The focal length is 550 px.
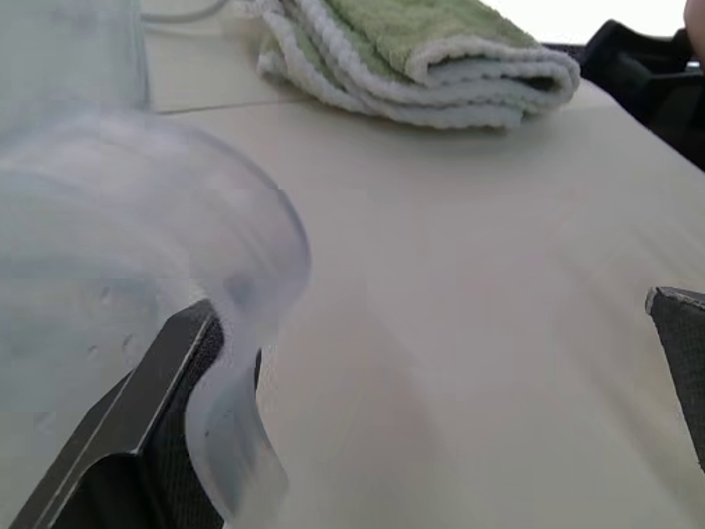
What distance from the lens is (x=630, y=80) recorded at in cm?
66.2

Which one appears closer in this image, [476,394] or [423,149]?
[476,394]

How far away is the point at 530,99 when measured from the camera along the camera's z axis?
28.0 centimetres

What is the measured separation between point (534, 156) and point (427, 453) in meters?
0.181

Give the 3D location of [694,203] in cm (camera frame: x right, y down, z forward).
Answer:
(17.6, -3.1, 27.6)

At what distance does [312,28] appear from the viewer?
27.5 cm

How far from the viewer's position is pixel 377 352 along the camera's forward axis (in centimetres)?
16.7

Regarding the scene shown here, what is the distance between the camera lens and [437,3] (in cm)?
31.3

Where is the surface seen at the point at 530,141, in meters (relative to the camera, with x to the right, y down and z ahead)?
(0.094, -0.065, 0.286)

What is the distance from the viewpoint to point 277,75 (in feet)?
0.885

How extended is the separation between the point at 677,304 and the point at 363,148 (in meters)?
0.176

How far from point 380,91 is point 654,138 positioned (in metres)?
0.181

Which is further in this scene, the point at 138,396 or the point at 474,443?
the point at 474,443

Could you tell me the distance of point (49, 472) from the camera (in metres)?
0.056

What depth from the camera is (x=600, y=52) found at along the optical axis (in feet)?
2.233

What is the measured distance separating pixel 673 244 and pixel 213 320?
0.244 meters

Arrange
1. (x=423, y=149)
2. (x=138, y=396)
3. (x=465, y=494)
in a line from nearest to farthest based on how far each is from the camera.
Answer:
(x=138, y=396), (x=465, y=494), (x=423, y=149)

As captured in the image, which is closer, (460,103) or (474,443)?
(474,443)

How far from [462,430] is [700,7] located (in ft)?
2.250

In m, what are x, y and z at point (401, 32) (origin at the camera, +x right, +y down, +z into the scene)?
(0.024, -0.114, 0.266)

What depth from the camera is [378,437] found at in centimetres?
14.7

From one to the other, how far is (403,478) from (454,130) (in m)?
0.186

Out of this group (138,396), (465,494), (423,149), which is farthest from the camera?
(423,149)
